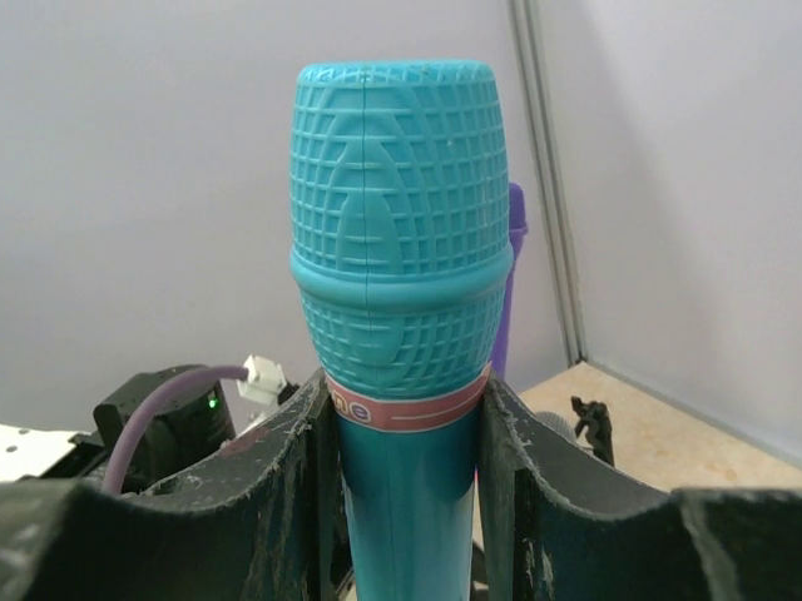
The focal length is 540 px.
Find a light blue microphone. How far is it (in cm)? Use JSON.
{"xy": [401, 257], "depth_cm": 9.3}
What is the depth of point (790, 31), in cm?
52.2
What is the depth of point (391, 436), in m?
0.113
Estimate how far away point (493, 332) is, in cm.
11.3
